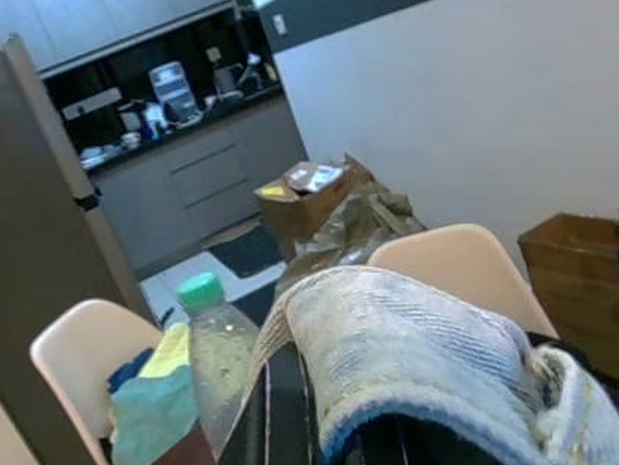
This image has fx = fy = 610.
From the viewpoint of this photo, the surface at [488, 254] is 93.1 centimetres away.
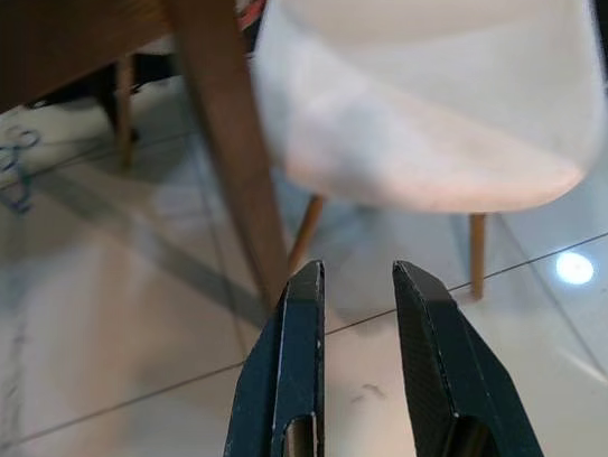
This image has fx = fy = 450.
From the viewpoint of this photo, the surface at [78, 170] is 102.0 centimetres away.
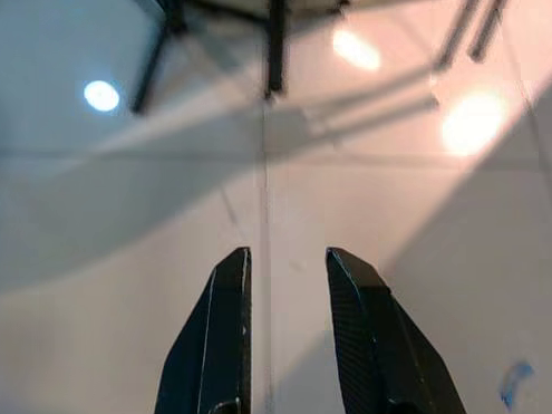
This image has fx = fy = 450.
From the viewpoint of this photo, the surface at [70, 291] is 78.9 centimetres away.
